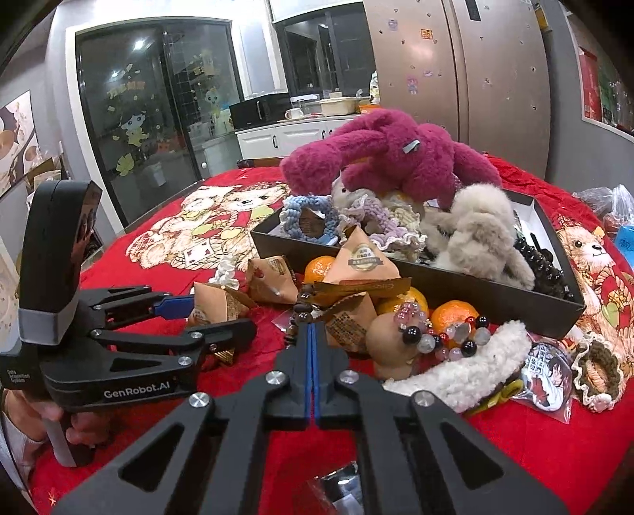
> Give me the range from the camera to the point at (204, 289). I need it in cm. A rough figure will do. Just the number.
16
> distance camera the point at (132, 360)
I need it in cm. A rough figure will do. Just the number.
9
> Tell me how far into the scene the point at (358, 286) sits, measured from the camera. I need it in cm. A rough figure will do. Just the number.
15
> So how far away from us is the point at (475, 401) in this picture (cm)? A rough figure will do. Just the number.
9
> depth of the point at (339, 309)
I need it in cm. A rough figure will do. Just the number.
14
